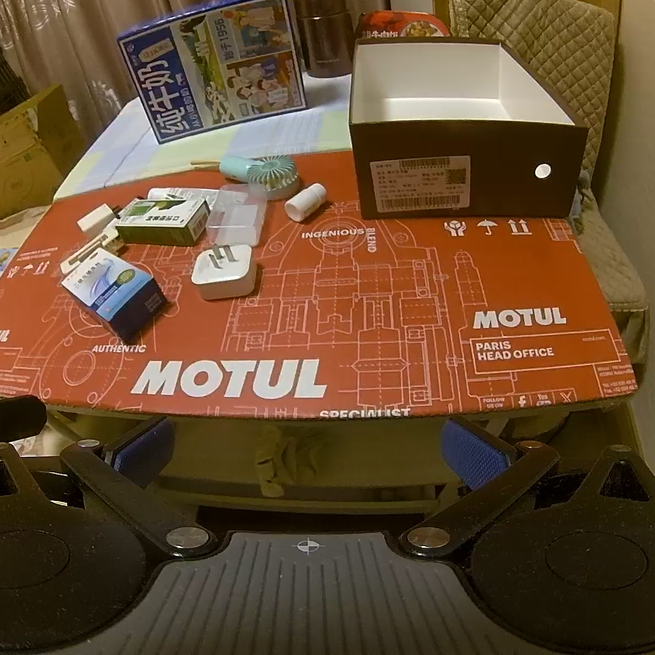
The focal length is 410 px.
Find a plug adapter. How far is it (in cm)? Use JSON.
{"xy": [224, 271], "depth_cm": 38.5}
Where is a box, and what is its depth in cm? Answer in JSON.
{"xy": [456, 130], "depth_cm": 33.6}
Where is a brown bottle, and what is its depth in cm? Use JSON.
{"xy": [325, 25], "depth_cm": 65.2}
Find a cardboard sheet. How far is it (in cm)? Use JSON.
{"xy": [417, 315], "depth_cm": 34.8}
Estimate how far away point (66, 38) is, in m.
1.33
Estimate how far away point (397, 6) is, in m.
1.13
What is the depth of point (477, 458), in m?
0.10
